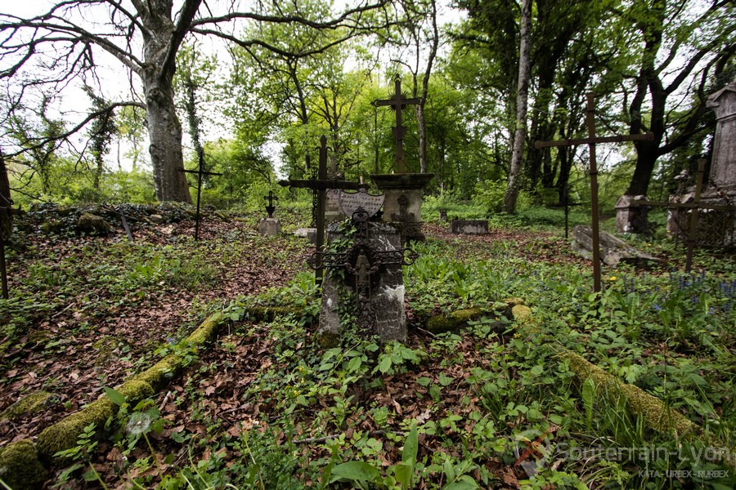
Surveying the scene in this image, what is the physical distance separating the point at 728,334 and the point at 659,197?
1752 centimetres

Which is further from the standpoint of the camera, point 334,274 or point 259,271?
point 259,271

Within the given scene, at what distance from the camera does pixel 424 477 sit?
1.65m

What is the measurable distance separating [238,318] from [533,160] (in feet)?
57.6

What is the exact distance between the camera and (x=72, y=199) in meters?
10.3

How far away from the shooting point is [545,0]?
1419 centimetres

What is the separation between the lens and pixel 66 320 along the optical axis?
145 inches

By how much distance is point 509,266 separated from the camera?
5.18 m

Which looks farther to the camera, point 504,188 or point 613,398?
point 504,188

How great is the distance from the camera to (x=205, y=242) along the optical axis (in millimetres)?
7391

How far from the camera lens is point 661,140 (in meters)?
13.4

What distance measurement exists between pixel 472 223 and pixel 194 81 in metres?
17.1

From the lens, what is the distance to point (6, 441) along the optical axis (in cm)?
207

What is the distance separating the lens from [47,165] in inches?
341

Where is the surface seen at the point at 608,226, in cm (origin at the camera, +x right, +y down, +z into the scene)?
(948, -72, 1148)

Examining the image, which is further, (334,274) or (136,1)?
(136,1)

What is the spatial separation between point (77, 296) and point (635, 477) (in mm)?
6125

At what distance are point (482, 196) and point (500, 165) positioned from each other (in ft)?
28.5

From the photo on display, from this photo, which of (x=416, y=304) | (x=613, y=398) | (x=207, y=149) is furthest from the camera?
(x=207, y=149)

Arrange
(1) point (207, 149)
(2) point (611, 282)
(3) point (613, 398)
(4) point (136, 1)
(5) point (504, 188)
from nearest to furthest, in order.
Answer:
1. (3) point (613, 398)
2. (2) point (611, 282)
3. (4) point (136, 1)
4. (5) point (504, 188)
5. (1) point (207, 149)

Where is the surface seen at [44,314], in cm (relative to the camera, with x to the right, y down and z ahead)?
(-410, 88, 370)

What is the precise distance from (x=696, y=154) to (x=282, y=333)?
18982 millimetres

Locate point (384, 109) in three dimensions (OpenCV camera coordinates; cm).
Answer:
(120, -972, 2081)
